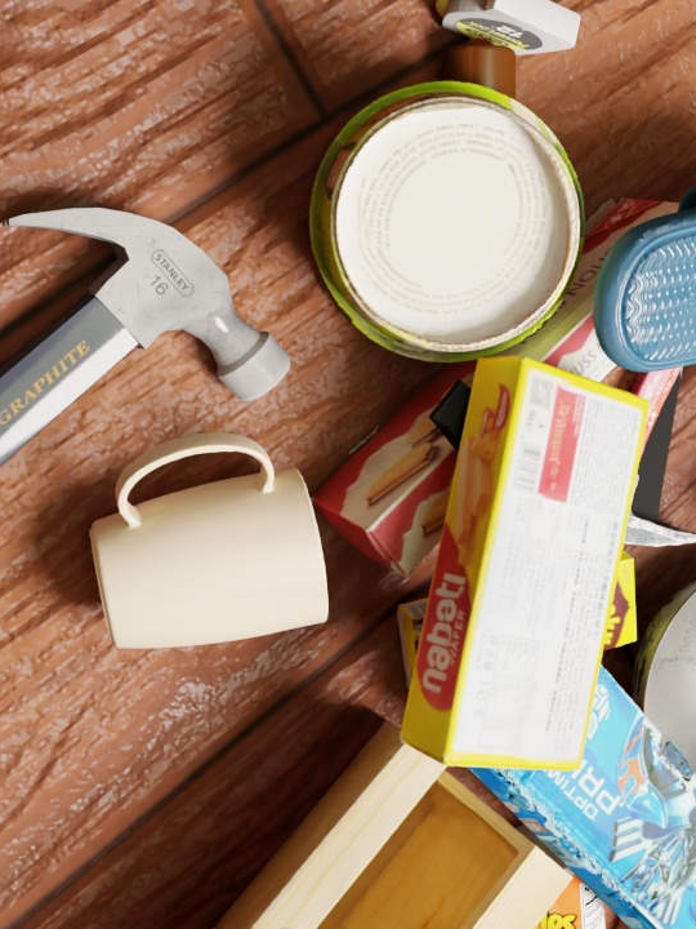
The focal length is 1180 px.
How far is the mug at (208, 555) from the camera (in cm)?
58.4
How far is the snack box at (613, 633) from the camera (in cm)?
72.2
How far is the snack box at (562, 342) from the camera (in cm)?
67.5
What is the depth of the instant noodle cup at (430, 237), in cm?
59.5
